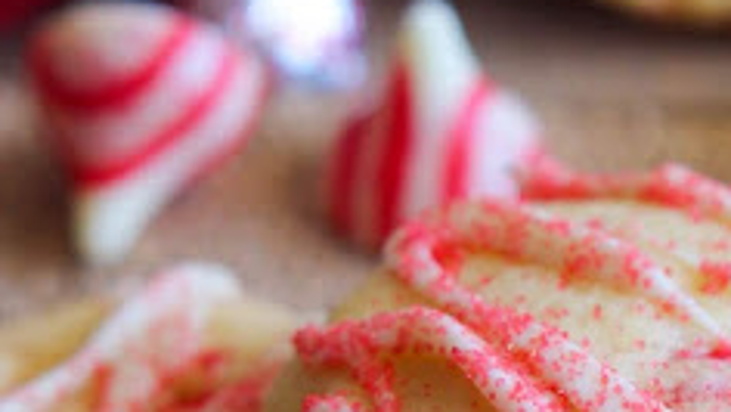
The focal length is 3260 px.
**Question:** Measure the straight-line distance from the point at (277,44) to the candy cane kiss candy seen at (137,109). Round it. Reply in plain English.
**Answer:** The estimated distance from the candy cane kiss candy seen at (137,109) to the point at (277,44) is 3 centimeters.

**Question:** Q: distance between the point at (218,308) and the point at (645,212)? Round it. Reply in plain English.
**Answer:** The distance from the point at (218,308) to the point at (645,212) is 4 centimeters.

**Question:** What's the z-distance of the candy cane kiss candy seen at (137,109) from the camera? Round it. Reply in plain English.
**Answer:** From the viewpoint of this photo, the candy cane kiss candy seen at (137,109) is 32 centimeters away.

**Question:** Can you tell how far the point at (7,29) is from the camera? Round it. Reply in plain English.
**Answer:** In this image, the depth of the point at (7,29) is roughly 36 centimeters.

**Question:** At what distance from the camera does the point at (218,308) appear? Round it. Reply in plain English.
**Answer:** The distance from the camera to the point at (218,308) is 28 centimeters.

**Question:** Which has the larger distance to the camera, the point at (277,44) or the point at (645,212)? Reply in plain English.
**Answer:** Of the point at (277,44) and the point at (645,212), the one farther from the camera is the point at (277,44).

